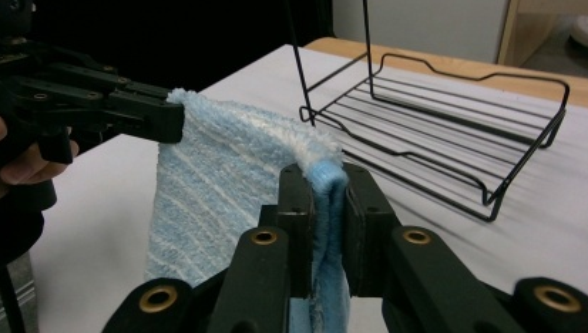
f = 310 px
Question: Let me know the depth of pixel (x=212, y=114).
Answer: About 17 cm.

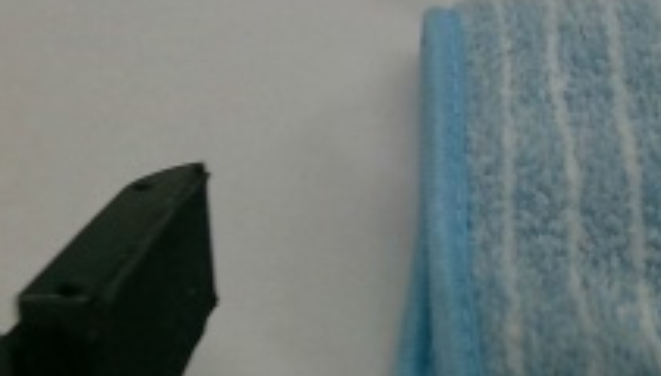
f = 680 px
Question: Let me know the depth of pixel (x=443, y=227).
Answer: About 13 cm.

